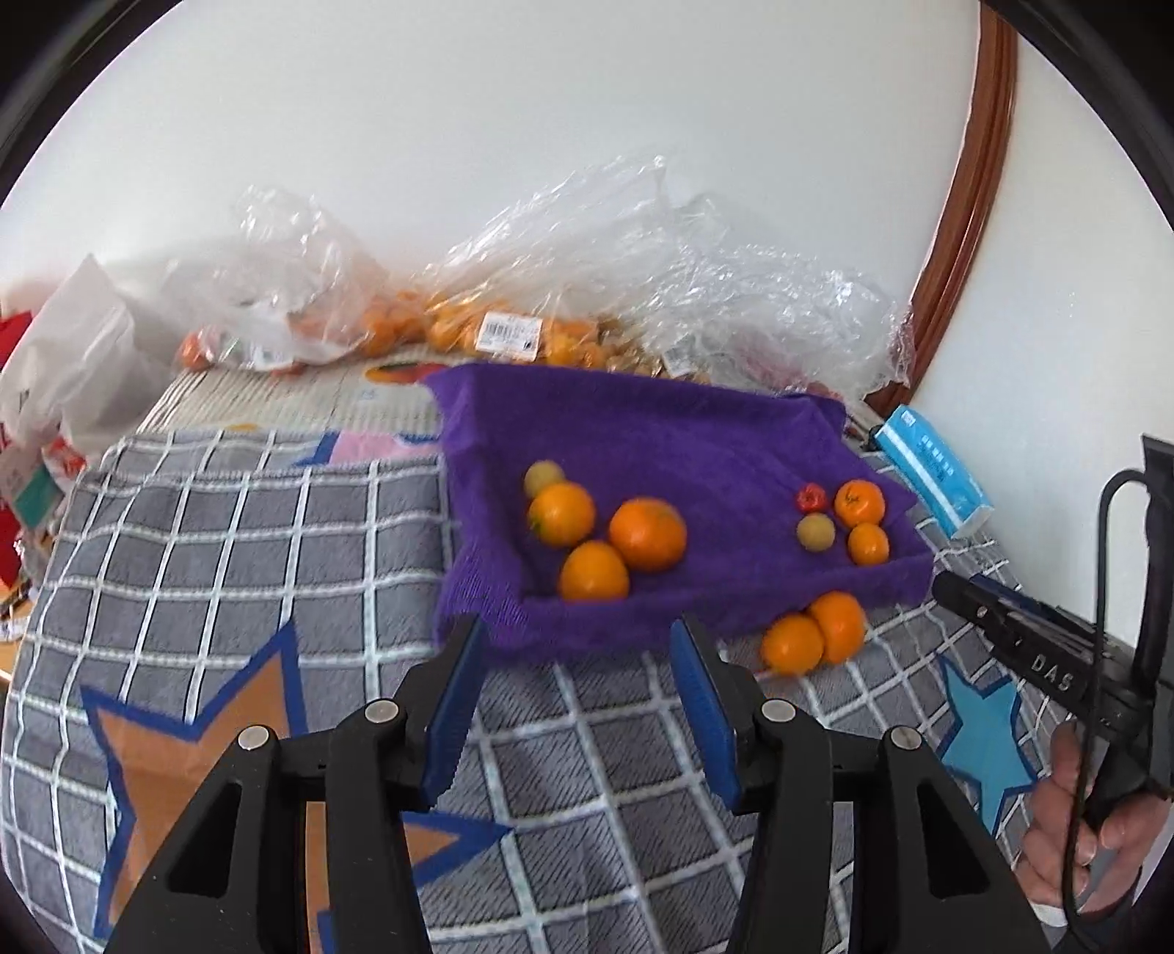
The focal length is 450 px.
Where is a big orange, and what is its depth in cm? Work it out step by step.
Pixel: (650, 534)
Edge pixels: (625, 502), (673, 565)
Apparent span = sqrt((673 - 625)^2 + (565 - 502)^2) = 79 px
Actual span ≈ 4.1 cm
Distance from the camera = focal length * actual span / apparent span = 450 * 4.1 / 79 = 23.4 cm
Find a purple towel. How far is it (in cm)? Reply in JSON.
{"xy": [731, 459], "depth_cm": 34.4}
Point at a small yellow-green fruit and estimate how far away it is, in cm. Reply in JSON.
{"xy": [817, 531], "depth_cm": 27.5}
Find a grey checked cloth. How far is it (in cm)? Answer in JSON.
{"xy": [193, 541], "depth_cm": 17.7}
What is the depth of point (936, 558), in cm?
31.9
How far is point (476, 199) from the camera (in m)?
0.360
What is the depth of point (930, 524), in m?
0.349
